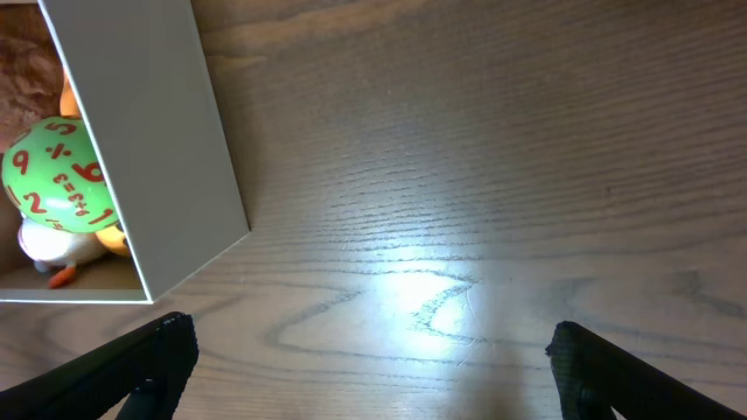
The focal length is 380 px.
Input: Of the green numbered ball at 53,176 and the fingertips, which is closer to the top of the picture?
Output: The green numbered ball at 53,176
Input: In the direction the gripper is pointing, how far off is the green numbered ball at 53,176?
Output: Approximately 10.6 centimeters
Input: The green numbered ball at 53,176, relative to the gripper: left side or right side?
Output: Left
